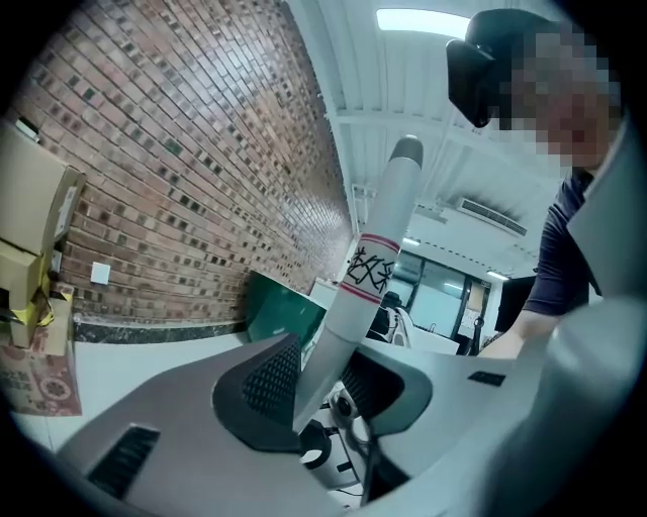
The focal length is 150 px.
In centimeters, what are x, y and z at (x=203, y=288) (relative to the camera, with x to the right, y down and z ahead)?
(-75.0, 23.4, 87.1)

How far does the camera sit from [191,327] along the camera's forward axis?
815 millimetres

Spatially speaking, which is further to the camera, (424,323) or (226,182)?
(424,323)

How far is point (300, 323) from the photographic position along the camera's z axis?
100.2cm

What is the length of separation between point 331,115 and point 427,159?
1.475 meters

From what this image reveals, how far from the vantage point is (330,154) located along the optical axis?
5.703ft

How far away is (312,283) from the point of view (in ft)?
9.018

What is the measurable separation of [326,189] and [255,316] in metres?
1.732

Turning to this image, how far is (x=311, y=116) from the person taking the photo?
3.844 ft

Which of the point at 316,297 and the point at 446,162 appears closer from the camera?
the point at 446,162

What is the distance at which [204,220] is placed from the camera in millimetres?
757

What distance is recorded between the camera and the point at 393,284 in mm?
4329

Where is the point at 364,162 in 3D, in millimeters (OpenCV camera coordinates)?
(824, -1574, 2333)

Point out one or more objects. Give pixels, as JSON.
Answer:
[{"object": "brick wall", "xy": [183, 152]}, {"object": "handle", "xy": [369, 284]}]

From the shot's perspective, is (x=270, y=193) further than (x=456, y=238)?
No

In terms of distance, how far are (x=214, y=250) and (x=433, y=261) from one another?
552.0 centimetres

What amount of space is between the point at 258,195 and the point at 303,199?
632 millimetres

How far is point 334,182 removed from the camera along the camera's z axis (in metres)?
2.113
